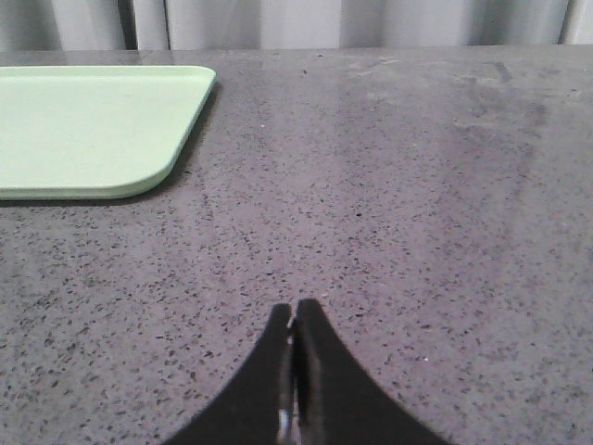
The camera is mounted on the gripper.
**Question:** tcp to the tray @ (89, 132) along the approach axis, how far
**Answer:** 27.0 cm

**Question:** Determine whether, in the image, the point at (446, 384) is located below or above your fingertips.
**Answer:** Below

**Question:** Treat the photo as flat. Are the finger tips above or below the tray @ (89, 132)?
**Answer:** Below

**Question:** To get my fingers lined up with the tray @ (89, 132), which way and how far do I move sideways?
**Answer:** Left by 17.0 cm

